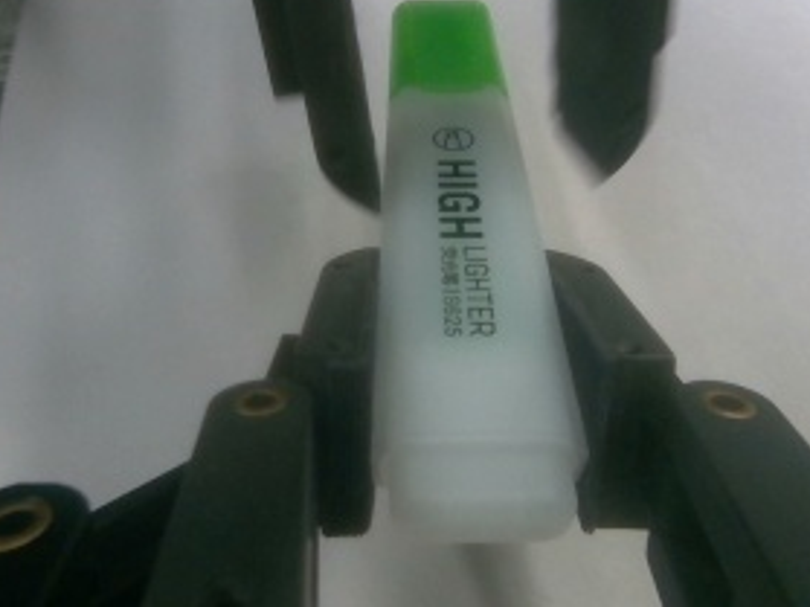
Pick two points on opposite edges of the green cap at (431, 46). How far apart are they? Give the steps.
Physical span ≈ 1.8 cm
Edges: (394, 48), (492, 44)
Span in pixels = √((492 − 394)² + (48 − 44)²) = 98 px
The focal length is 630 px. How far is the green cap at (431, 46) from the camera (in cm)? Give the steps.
Distance from the camera = focal length × physical span / span in pixels = 630 × 1.8 / 98 = 11.6 cm
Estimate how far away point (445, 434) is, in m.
0.065
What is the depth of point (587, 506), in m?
0.070
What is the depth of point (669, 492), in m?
0.066
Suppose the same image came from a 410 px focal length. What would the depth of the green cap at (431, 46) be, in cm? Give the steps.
Distance from the camera = focal length × physical span / span in pixels = 410 × 1.8 / 98 = 7.5 cm
